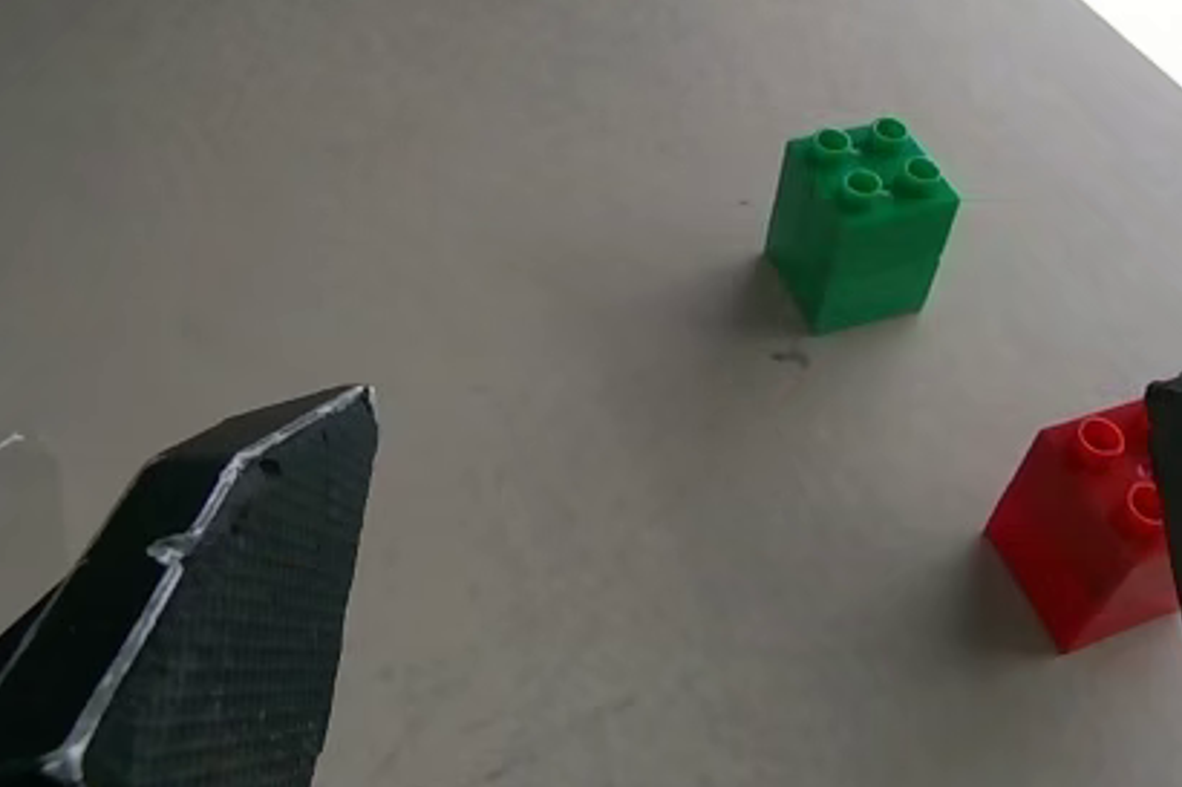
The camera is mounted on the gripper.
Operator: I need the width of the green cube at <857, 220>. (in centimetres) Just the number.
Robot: 5.0
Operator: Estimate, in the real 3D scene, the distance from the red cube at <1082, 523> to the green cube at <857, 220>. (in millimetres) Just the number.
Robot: 80
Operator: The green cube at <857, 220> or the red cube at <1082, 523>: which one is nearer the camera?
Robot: red cube
